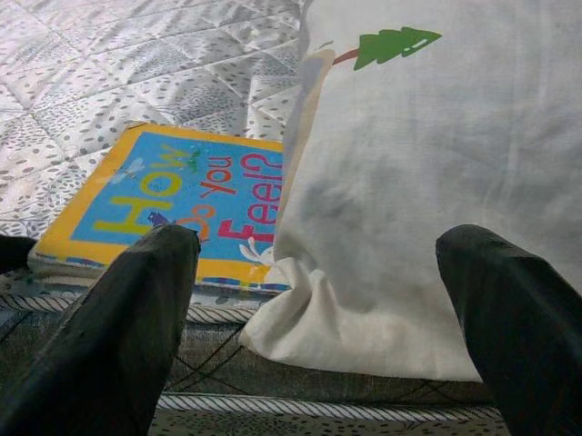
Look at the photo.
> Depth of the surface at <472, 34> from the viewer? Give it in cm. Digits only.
19
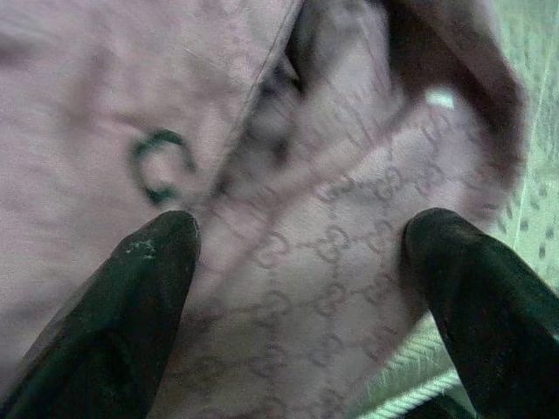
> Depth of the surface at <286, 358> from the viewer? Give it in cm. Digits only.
9
